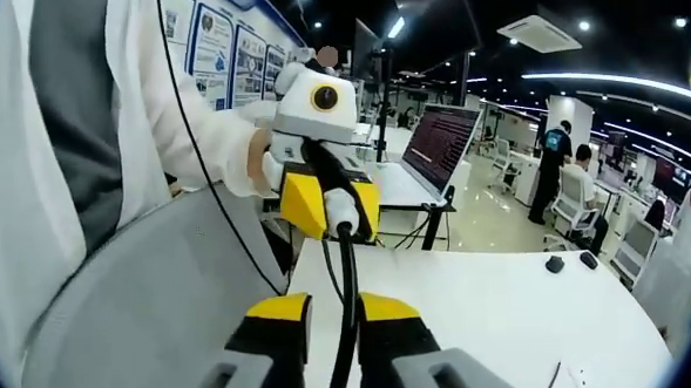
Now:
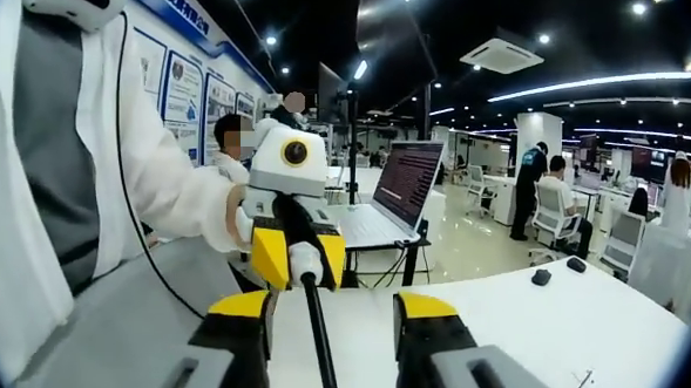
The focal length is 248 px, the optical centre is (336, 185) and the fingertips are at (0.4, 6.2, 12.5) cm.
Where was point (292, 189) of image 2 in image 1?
[321, 135]
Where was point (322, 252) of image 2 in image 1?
[357, 200]
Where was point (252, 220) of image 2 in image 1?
[282, 166]
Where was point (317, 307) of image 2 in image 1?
[351, 262]
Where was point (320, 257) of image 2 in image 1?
[356, 205]
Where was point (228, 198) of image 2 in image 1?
[250, 143]
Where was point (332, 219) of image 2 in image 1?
[363, 168]
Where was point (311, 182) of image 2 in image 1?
[341, 129]
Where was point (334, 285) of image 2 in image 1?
[371, 234]
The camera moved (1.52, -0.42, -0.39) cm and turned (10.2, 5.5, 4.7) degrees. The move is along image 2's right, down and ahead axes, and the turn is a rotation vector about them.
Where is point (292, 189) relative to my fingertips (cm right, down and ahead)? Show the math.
Match in image 1: (321, 135)
Lens distortion: small
With the camera's turn undone = (321, 135) rotated by (-10.2, -5.5, -4.7) degrees = (295, 182)
Shift in y = 182 - 189 = -7 px, too small to triangulate
Estimated depth ≈ 24.3 cm
Right of the camera = (x - centre x) · depth / focal length = (292 - 336) · 24.3 / 248 = -4.3 cm
Down from the camera = (y - centre y) · depth / focal length = (189 - 185) · 24.3 / 248 = 0.4 cm
Offset = (right, down, depth) - fingertips = (-4.3, 0.4, 24.3) - (0.4, 6.2, 12.5) = (-4.7, -5.8, 11.8) cm
Between the fingers? no
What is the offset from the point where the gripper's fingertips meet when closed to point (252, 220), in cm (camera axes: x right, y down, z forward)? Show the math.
Match in image 1: (282, 166)
Lens distortion: too large to triangulate
Estimated depth ≈ 17.9 cm
Right of the camera ≈ -6.3 cm
Down from the camera ≈ 2.7 cm
Offset = (right, down, depth) - fingertips = (-6.3, 2.7, 17.9) - (0.4, 6.2, 12.5) = (-6.7, -3.5, 5.4) cm
Between the fingers? no
